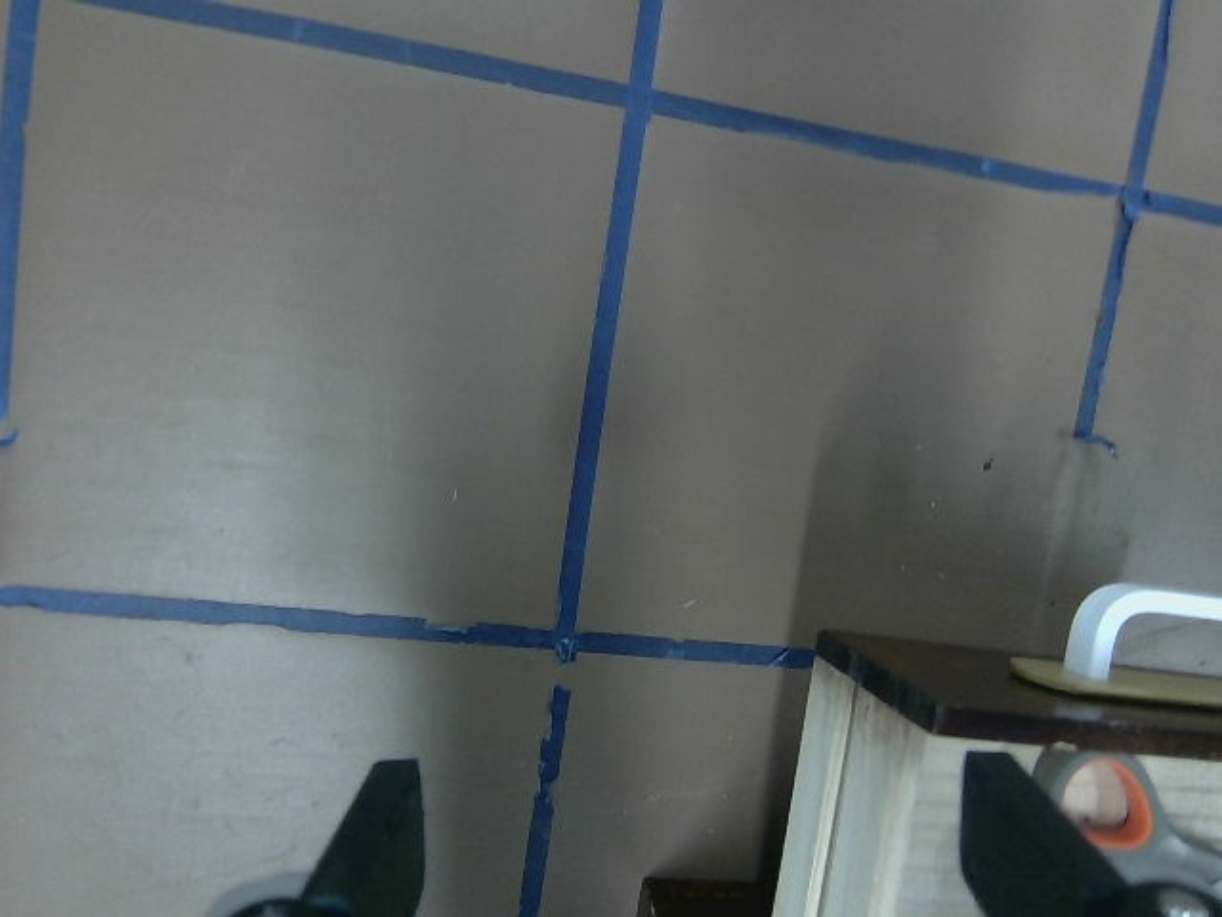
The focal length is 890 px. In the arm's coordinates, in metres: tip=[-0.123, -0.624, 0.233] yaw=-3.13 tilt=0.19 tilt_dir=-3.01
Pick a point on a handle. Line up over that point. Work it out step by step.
Handle: at (1110, 606)
Going straight down, the gripper lands at: (545, 545)
Offset right in the picture ≈ 0.163 m
Offset up in the picture ≈ -0.003 m
Picture right, in the arm's axes = (cos(yaw), sin(yaw)) = (cos(-3.13), sin(-3.13)) = (-1.000, -0.012)
Picture up, in the arm's axes = (-sin(yaw), cos(yaw)) = (0.012, -1.000)
Move = offset right × picture right + offset up × picture up = 0.163 × (-1.000, -0.012) + (-0.003) × (0.012, -1.000) = (-0.163, 0.001) m
Goal = tip + move = (-0.123, -0.624) + (-0.163, 0.001) = (-0.286, -0.623) m
Length of the move = √((-0.163)² + 0.001²) = 0.163 m
Lined up before the move (within 0.02 m)? 0.163 ≥ 0.02, so no
